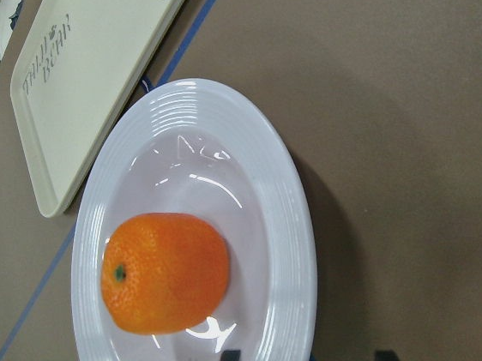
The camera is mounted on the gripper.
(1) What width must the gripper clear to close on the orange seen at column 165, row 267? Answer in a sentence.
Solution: I'd say 6.8 cm.
